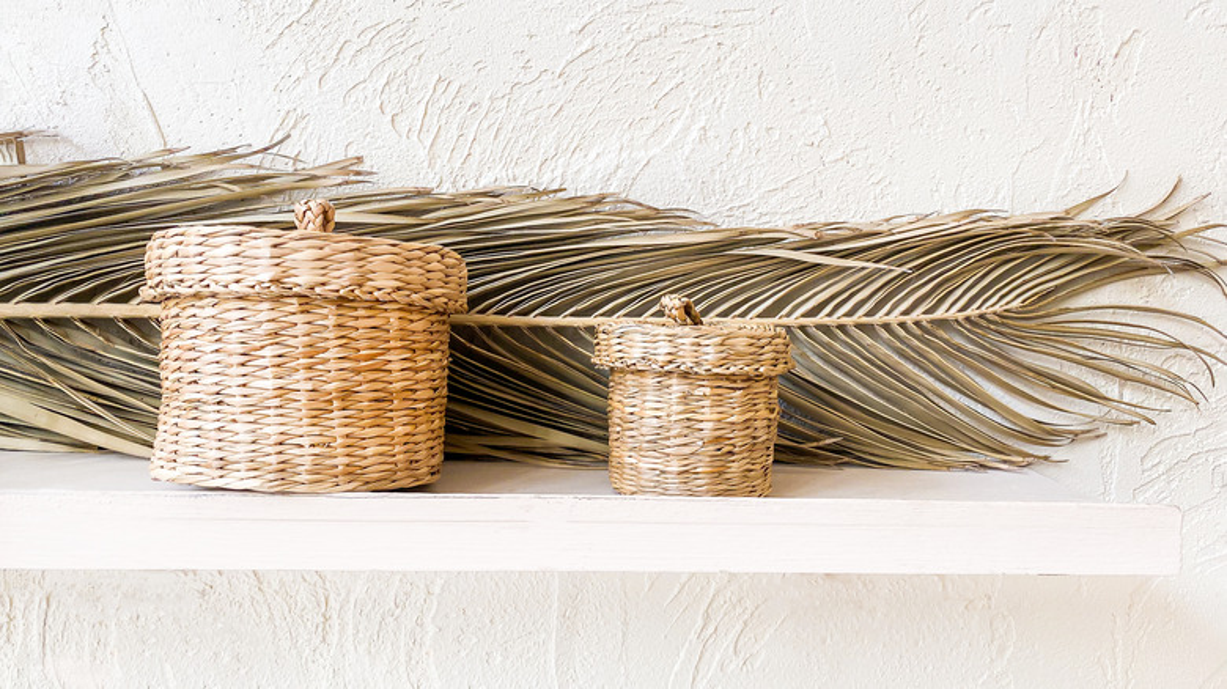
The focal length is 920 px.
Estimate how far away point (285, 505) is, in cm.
52.5
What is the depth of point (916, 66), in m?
0.72
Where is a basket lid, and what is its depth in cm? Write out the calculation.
Location: (302, 265)
Opposite edges: (145, 255), (466, 274)
Apparent size = √((466 - 145)² + (274 - 255)²) = 322 px
True size ≈ 17.9 cm
Distance from the camera = focal length × true size / apparent size = 920 × 17.9 / 322 = 51.1 cm
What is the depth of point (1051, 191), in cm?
73.0
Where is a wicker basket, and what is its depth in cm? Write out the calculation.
Location: (301, 356)
Opposite edges: (162, 346), (445, 368)
Apparent size = √((445 - 162)² + (368 - 346)²) = 284 px
True size ≈ 16.1 cm
Distance from the camera = focal length × true size / apparent size = 920 × 16.1 / 284 = 52.2 cm
